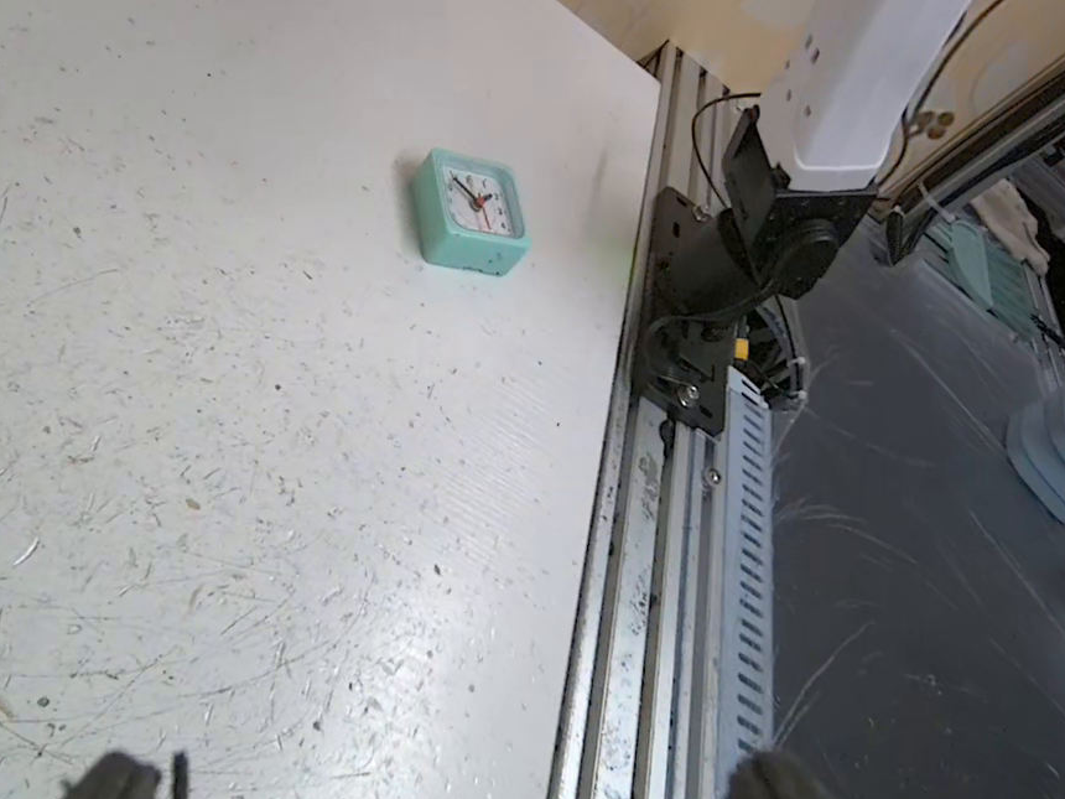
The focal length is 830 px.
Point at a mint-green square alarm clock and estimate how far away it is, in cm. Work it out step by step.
Pixel: (466, 195)
Endpoints: (412, 202), (524, 221)
Span in the image = sqrt((524 - 412)^2 + (221 - 202)^2) = 114 px
True span ≈ 6.8 cm
Depth = focal length * true span / span in the image = 830 * 6.8 / 114 = 49.5 cm
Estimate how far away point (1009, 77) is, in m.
0.729
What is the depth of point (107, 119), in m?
0.410
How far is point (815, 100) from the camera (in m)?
0.404
